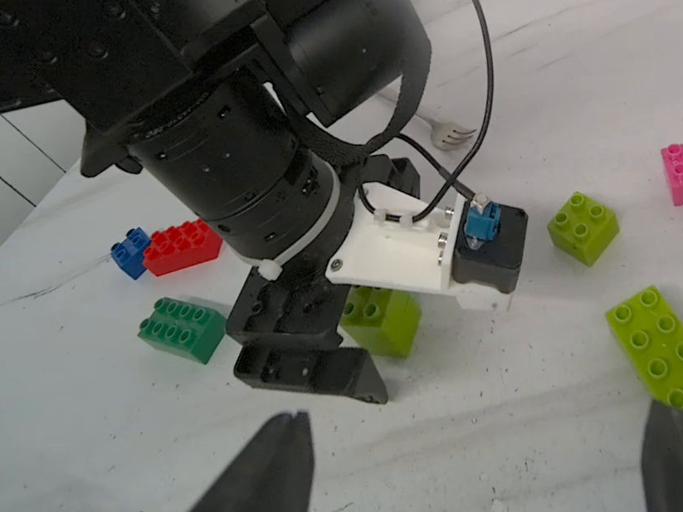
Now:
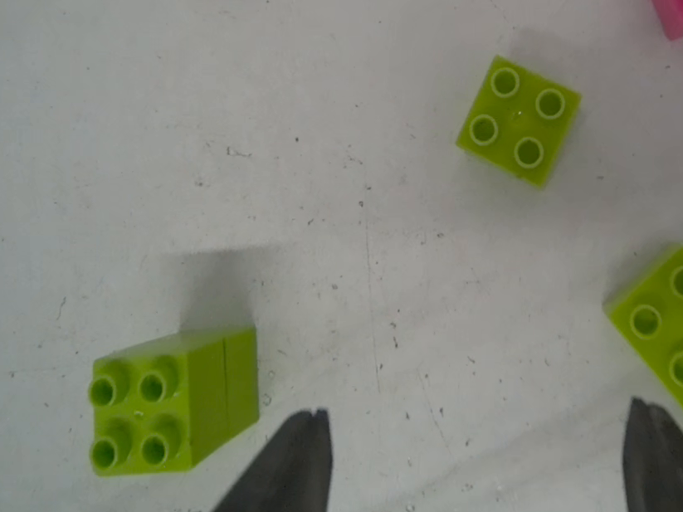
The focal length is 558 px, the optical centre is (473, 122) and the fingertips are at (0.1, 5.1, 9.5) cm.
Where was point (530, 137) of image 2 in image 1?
[583, 223]
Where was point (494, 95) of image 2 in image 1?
[569, 204]
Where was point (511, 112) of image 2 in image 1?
[576, 212]
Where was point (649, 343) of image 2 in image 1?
[623, 328]
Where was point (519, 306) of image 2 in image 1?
[564, 323]
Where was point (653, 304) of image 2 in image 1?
[628, 306]
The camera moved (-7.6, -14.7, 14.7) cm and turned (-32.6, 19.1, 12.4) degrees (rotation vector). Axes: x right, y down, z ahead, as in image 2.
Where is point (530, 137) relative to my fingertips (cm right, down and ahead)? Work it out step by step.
Match in image 1: (583, 223)
Lens distortion: small
With the camera's turn undone = (583, 223) rotated by (32.6, -19.1, -12.4) degrees = (375, -114)
Parallax in y = -114 - 137 = -251 px
Pixels from centre = -114 - 122 = -236 px
Depth = (focal length × move down - pixels from centre × move ahead) / parallax = (558 × (-14.7) - (-236) × 14.7) / (-251) = (-8202.6 - (-3469.2)) / (-251) = -4733.4 / (-251) = 18.9 cm
Right of the camera = (x - centre x) × depth / focal length = (530 - 473) × 18.9 / 558 = 1.9 cm
Down from the camera = (y - centre y) × depth / focal length = (137 - 122) × 18.9 / 558 = 0.5 cm
Offset = (right, down, depth) - fingertips = (1.9, 0.5, 18.9) - (0.1, 5.1, 9.5) = (1.8, -4.6, 9.4) cm
Between the fingers? no
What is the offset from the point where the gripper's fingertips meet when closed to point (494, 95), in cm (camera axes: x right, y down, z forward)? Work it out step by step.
Match in image 1: (569, 204)
Lens distortion: small
With the camera's turn undone = (569, 204) rotated by (32.6, -19.1, -12.4) degrees = (356, -133)
Parallax in y = -133 - 95 = -228 px
Pixels from centre = -133 - 122 = -255 px
Depth = (focal length × move down - pixels from centre × move ahead) / parallax = (558 × (-14.7) - (-255) × 14.7) / (-228) = (-8202.6 - (-3748.5)) / (-228) = -4454.1 / (-228) = 19.5 cm
Right of the camera = (x - centre x) × depth / focal length = (494 - 473) × 19.5 / 558 = 0.7 cm
Down from the camera = (y - centre y) × depth / focal length = (95 - 122) × 19.5 / 558 = -0.9 cm
Offset = (right, down, depth) - fingertips = (0.7, -0.9, 19.5) - (0.1, 5.1, 9.5) = (0.6, -6.0, 10.0) cm
Between the fingers? no
